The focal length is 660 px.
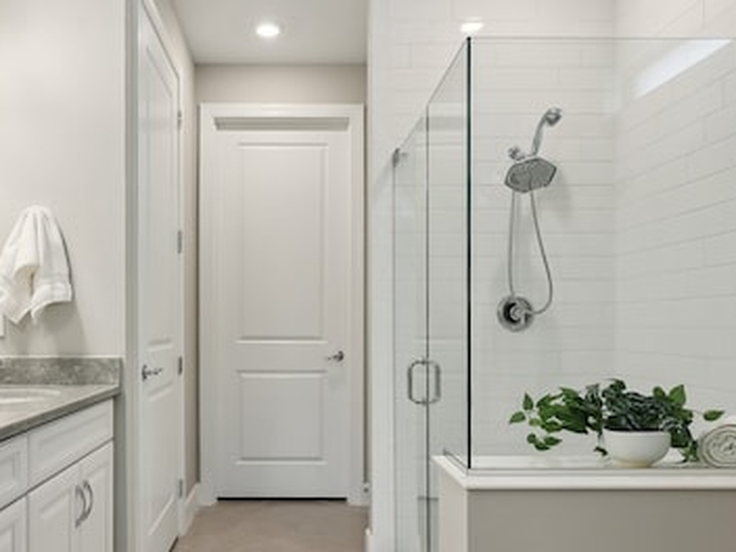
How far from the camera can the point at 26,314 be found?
2213mm

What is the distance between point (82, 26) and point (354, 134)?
2006 mm

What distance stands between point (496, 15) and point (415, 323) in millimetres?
1499

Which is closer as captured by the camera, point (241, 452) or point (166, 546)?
point (166, 546)

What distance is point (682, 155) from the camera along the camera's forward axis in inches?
88.9

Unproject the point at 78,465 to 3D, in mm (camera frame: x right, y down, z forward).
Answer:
(-842, 550, 1839)

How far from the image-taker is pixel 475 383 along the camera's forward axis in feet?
6.34

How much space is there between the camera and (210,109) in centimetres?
401

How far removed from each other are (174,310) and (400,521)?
1480mm

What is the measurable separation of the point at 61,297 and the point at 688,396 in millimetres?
2032

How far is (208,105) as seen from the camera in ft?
13.2

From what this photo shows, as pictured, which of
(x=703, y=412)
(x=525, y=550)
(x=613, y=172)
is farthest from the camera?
(x=613, y=172)

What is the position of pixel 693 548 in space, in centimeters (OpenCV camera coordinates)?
(82, 69, 168)

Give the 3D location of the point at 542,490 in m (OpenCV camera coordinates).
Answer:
(0.44, 0.54, 1.67)

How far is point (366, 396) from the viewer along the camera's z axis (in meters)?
3.99

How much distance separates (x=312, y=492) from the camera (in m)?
4.01

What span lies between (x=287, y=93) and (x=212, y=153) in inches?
23.7

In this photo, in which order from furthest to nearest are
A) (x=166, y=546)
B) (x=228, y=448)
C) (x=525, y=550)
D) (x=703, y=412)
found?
(x=228, y=448) → (x=166, y=546) → (x=703, y=412) → (x=525, y=550)

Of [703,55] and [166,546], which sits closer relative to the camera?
[703,55]

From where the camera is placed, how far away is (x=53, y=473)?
1.64 m

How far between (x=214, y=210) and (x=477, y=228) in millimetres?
2339

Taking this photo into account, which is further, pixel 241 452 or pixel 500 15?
pixel 241 452

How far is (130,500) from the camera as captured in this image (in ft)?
7.38
